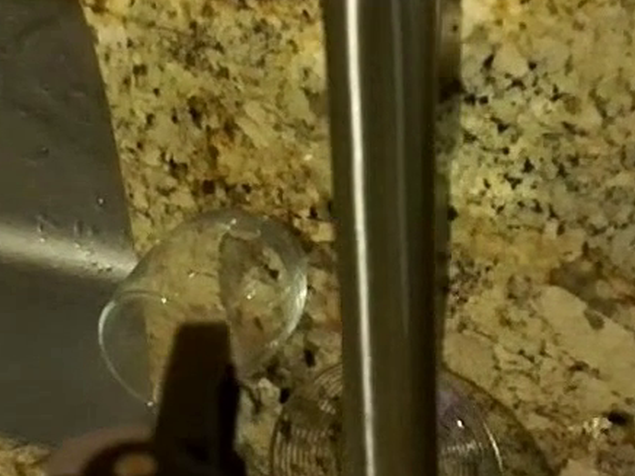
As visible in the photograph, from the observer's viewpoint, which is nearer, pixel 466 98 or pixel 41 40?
pixel 466 98

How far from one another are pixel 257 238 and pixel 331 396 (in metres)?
0.109

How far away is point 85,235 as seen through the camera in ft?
3.395

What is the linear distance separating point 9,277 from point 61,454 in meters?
0.310

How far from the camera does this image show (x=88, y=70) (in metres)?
0.952

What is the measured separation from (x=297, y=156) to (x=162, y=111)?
86 millimetres

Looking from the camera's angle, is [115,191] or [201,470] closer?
[201,470]

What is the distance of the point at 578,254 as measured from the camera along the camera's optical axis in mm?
519

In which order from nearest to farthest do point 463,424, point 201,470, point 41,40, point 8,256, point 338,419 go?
point 201,470
point 463,424
point 338,419
point 41,40
point 8,256

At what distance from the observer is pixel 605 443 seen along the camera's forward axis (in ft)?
1.828

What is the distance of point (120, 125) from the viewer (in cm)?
61.9

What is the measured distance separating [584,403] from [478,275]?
0.087m

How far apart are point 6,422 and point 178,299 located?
0.925ft

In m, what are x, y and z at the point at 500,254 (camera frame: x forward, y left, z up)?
(0.538, -0.092, -0.008)

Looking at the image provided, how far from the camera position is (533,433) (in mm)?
575

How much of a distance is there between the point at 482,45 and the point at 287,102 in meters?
0.113

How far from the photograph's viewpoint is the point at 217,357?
0.145m

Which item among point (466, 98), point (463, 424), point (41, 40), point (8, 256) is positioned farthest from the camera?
point (8, 256)

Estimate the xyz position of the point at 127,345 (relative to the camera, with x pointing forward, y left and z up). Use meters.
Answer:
(0.591, 0.105, -0.060)

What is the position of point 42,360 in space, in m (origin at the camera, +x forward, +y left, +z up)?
(0.914, 0.235, -0.105)

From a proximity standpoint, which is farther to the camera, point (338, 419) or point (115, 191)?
point (115, 191)

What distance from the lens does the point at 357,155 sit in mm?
194

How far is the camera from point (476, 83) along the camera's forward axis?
0.506 metres
